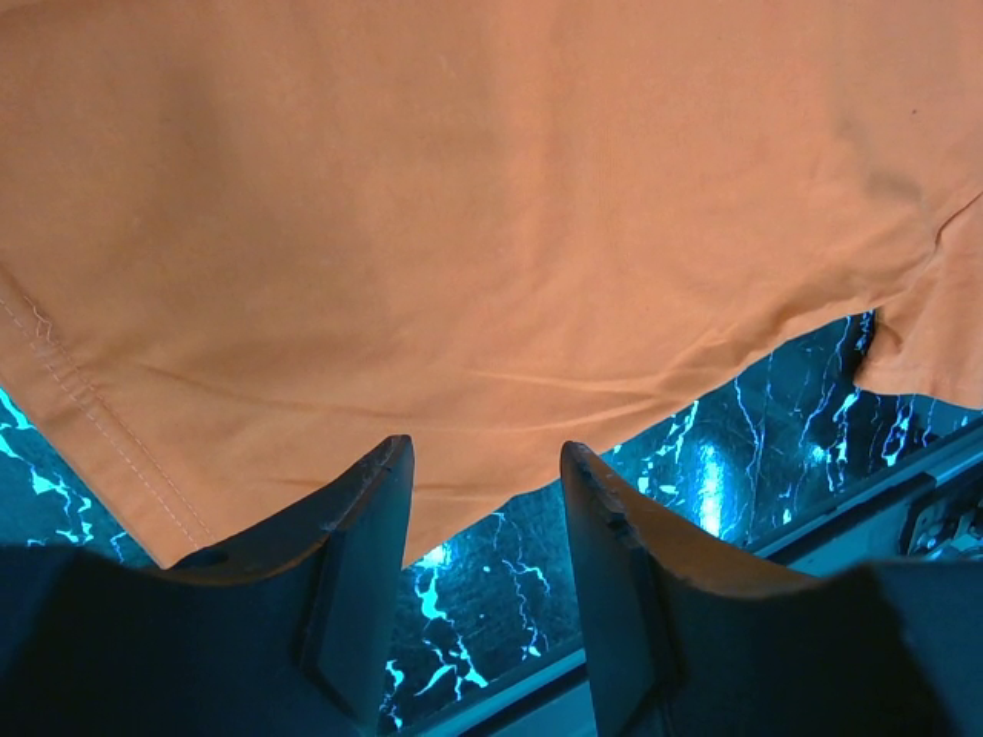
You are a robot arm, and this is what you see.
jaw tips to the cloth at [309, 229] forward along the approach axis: 7.7 cm.
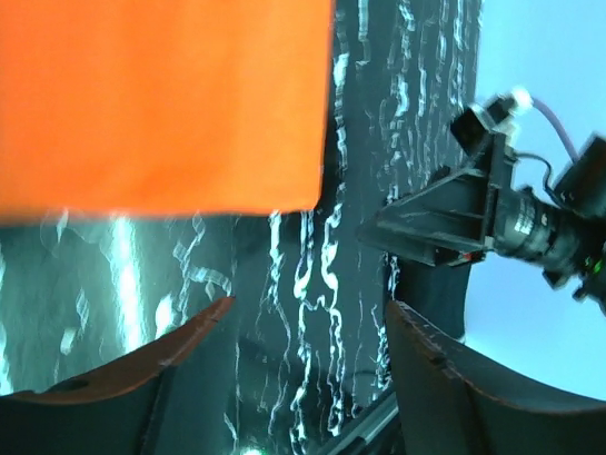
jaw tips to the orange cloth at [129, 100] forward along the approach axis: 10.4 cm.
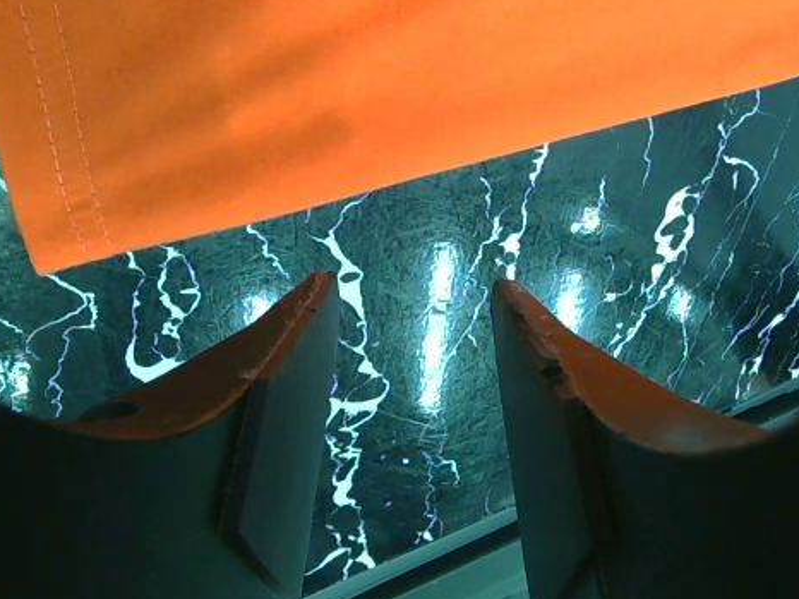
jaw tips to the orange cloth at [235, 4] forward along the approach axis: 5.3 cm.
